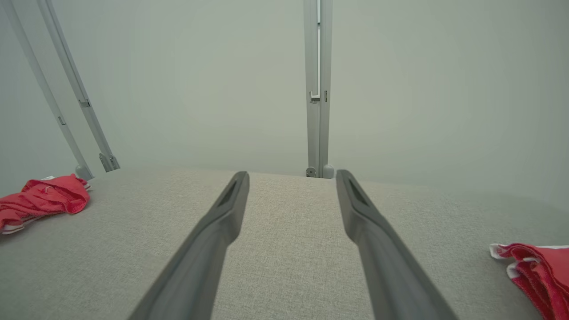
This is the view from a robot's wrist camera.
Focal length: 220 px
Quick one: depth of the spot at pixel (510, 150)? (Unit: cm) Roughly 59.9 centimeters
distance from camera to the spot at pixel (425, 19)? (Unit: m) Roughly 0.534 meters
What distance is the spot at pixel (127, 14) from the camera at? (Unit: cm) Roughly 72.4 centimeters
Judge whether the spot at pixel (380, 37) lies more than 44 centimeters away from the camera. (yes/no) Yes
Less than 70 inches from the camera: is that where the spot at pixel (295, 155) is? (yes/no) Yes
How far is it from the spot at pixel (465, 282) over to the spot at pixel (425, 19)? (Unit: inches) Roughly 23.1 inches
